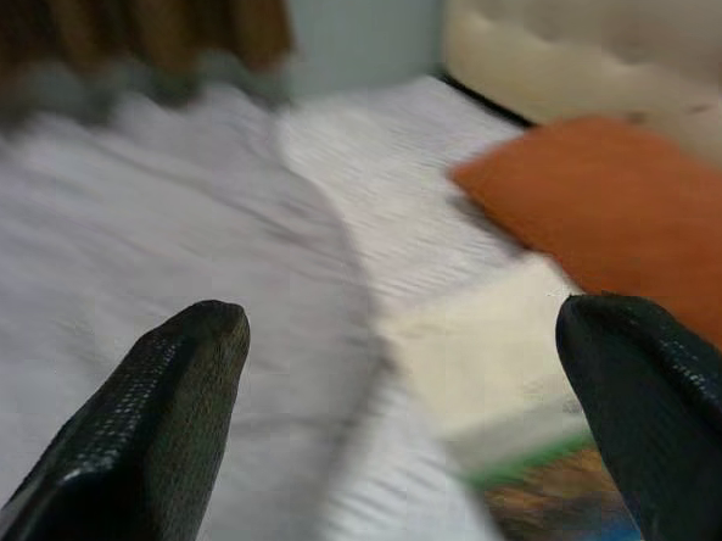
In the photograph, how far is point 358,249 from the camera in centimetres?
59.7

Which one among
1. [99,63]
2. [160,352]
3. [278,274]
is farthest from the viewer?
[99,63]

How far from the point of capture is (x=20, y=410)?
0.386 m

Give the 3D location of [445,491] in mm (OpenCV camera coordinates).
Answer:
(61, 160, 350)

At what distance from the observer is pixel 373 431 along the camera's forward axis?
389 millimetres

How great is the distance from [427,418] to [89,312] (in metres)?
0.338

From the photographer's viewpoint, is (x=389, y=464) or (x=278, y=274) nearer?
(x=389, y=464)

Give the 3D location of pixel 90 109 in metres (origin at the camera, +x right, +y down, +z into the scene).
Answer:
(-0.470, -0.280, 0.858)

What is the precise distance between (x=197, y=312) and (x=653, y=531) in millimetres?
82

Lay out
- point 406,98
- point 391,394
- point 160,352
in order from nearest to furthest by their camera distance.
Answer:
point 160,352
point 391,394
point 406,98

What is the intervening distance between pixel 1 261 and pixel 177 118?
0.387m

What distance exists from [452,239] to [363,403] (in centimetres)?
28.4

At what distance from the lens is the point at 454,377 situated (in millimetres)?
431

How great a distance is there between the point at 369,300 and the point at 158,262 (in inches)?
9.32

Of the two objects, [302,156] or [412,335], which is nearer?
[412,335]

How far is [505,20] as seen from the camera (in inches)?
32.12

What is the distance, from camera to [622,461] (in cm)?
7.8

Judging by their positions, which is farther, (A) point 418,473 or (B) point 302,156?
(B) point 302,156

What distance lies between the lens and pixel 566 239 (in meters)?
0.489

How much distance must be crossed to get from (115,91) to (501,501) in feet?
2.888

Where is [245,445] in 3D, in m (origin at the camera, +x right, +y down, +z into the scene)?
(-0.080, 0.121, 0.336)

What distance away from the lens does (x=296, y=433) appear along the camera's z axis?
35.6 centimetres

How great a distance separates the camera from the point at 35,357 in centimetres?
43.0
